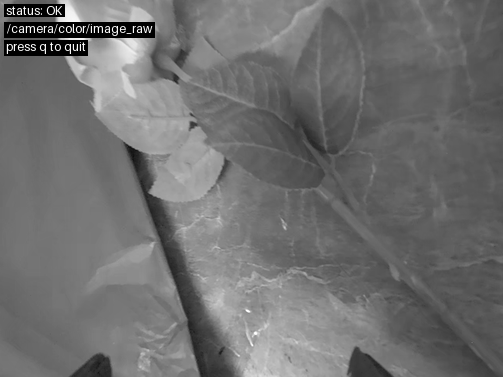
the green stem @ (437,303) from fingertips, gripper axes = right: 8.3cm, up: 1.4cm, forward: 1.5cm
